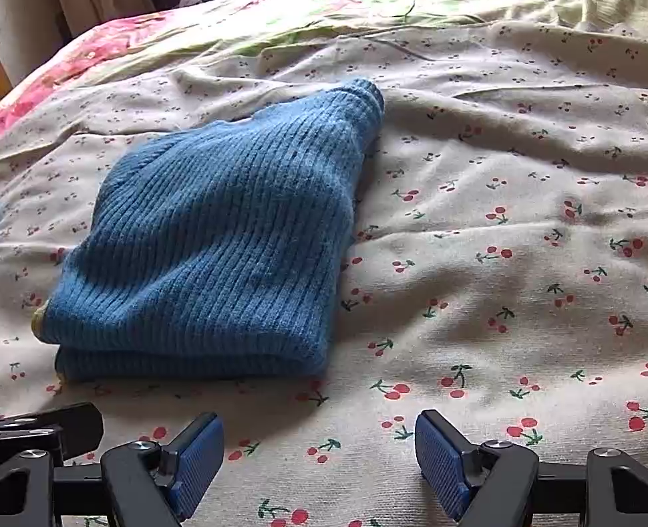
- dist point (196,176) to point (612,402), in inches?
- Roughly 9.8 inches in a straight line.
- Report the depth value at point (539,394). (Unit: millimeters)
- Estimated at 189 millimeters.
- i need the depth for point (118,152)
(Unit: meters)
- Maybe 0.478 meters.
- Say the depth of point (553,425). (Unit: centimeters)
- It's about 16.9 centimeters away.
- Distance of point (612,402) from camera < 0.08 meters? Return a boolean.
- false
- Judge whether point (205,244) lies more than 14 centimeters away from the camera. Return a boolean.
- true
